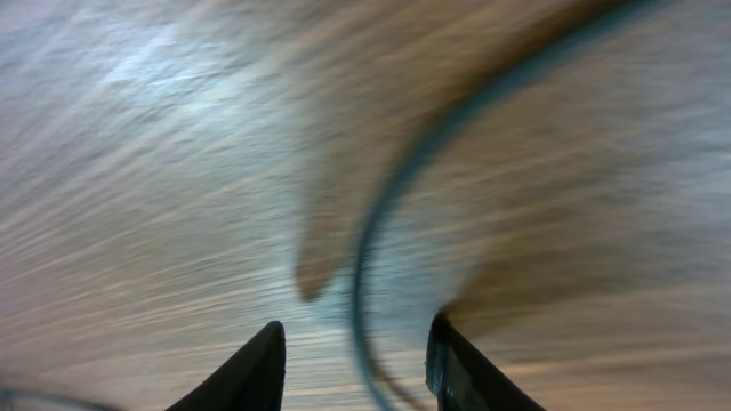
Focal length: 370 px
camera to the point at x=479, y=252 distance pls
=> The point at x=479, y=252 sits about 0.08 meters away.
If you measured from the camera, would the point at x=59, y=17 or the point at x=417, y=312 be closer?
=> That's the point at x=59, y=17.
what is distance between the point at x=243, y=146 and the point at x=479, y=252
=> Roughly 0.05 meters.
